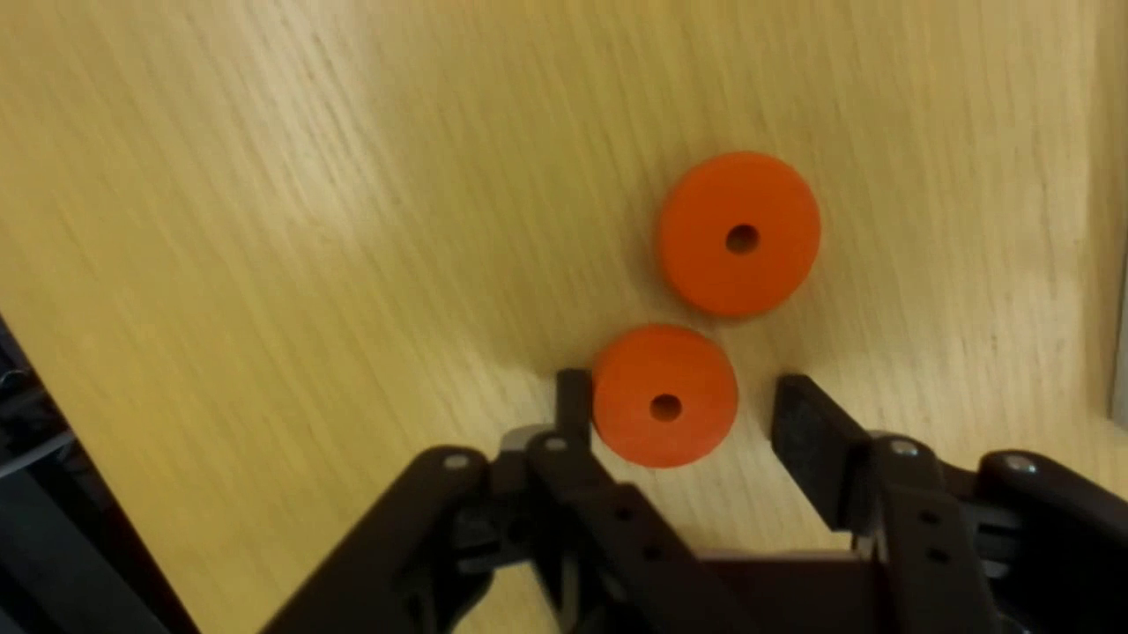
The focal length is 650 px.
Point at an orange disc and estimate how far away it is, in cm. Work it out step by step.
Location: (664, 410)
Endpoints: (594, 396), (737, 396)
Apparent span = 737 - 594 = 143 px
True span ≈ 3.4 cm
Distance from the camera = focal length · true span / apparent span = 650 · 3.4 / 143 = 15.5 cm
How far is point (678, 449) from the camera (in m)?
0.16
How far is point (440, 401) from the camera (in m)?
0.17
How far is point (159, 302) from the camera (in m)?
0.16
